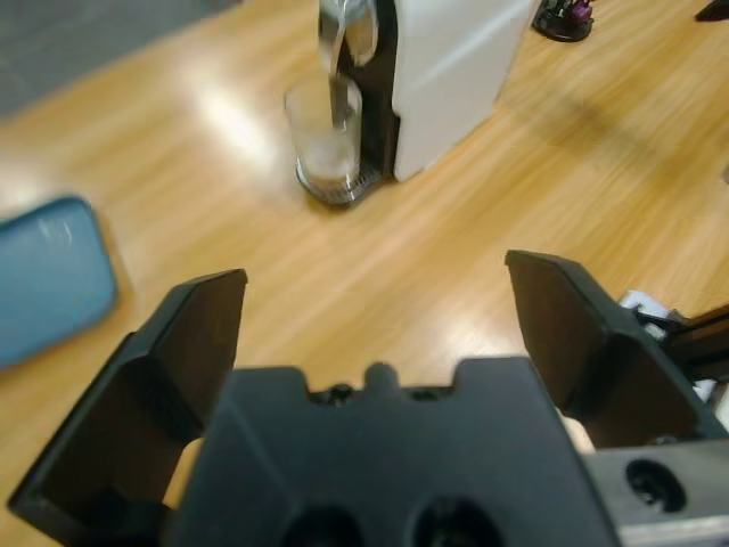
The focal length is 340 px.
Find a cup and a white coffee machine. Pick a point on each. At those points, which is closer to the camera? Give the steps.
Cup: at (322, 105), depth ≈ 34.0 cm
White coffee machine: at (428, 62), depth ≈ 29.0 cm
Compare the depths: 29.0 < 34.0
Answer: white coffee machine
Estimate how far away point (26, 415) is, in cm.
30.1
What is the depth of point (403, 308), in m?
0.354
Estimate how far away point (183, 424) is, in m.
0.087
